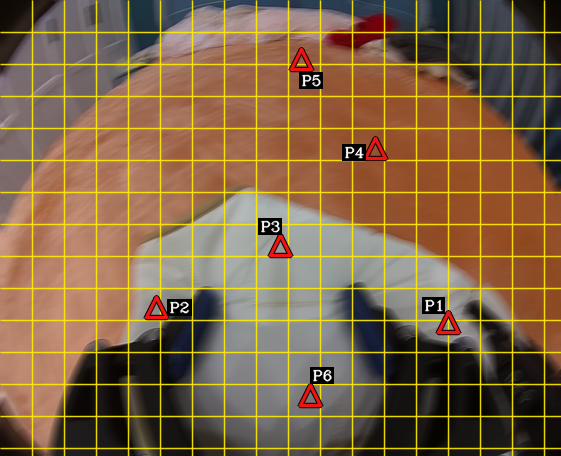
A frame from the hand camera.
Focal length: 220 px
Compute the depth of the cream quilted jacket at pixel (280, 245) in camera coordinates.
11.8 centimetres
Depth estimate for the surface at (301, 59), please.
46.3 centimetres
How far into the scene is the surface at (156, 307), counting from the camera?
10.6 centimetres
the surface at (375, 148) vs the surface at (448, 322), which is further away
the surface at (375, 148)
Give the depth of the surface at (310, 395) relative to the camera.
8.1 centimetres
